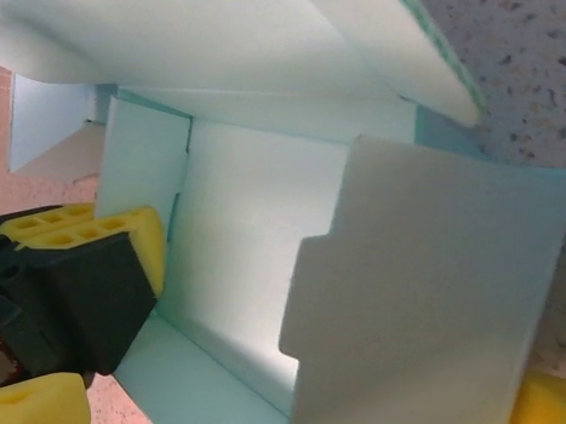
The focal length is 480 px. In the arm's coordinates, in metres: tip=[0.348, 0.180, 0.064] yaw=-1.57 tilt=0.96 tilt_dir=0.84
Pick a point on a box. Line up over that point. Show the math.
Box: at (247, 228)
Where the gripper would land: (432, 363)
Offset right in the picture: about -0.077 m
Offset up in the picture: about 0.043 m
Picture right, in the arm's axes = (cos(yaw), sin(yaw)) = (cos(-1.57), sin(-1.57)) = (0.001, -1.000)
Picture up, in the arm's axes = (-sin(yaw), cos(yaw)) = (1.000, 0.001)
Move = offset right * picture right + offset up * picture up = -0.077 * (0.001, -1.000) + 0.043 * (1.000, 0.001) = (0.043, 0.077) m
Goal = tip + move = (0.348, 0.180) + (0.043, 0.077) = (0.391, 0.257) m
Distance to move = sqrt(0.043^2 + 0.077^2) = 0.088 m
Lined up already (within 0.02 m)? 0.088 >= 0.02, so no
